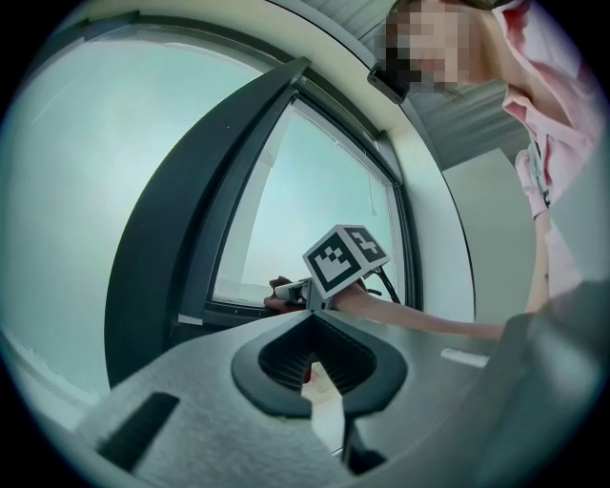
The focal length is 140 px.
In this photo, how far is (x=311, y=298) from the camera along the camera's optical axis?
188 millimetres

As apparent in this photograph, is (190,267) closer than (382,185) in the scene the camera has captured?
Yes

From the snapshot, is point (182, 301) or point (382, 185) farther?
point (382, 185)

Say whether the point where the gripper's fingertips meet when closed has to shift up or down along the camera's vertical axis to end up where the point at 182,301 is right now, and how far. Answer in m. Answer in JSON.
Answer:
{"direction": "down", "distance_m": 0.022}

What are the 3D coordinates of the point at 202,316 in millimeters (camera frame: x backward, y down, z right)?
(-150, 97, -136)

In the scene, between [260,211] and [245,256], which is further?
[260,211]

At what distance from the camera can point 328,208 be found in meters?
0.467

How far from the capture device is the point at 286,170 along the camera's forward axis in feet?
1.307

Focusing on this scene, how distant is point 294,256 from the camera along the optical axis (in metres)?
0.353

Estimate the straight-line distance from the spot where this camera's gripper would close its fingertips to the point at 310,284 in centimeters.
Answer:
8.2

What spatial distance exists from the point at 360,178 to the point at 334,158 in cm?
18.6

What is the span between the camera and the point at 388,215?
777mm

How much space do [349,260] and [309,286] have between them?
7.2 cm

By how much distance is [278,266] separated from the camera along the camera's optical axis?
1.059ft

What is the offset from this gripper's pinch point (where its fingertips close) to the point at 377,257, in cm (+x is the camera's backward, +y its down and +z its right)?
(-4.9, -3.4, 7.4)

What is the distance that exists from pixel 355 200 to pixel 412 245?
1.382 feet

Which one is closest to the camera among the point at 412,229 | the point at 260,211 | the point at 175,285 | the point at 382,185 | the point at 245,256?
the point at 175,285

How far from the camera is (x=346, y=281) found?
0.150 metres

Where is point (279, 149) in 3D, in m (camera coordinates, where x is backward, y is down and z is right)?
(-0.401, -0.289, -0.088)

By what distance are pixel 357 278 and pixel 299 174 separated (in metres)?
0.383

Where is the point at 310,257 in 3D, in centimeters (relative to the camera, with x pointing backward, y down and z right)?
(-18.2, 2.0, 0.3)

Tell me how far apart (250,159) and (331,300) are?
0.904ft

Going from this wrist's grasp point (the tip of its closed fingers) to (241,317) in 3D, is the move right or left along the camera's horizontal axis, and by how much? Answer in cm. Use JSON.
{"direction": "left", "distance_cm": 10.3}

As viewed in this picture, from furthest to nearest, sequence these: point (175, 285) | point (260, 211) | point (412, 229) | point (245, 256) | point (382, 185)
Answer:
point (382, 185) → point (412, 229) → point (260, 211) → point (245, 256) → point (175, 285)

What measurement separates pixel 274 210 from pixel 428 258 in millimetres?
784

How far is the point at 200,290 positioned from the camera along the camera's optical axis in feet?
0.514

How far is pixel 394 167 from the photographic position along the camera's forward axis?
2.946 feet
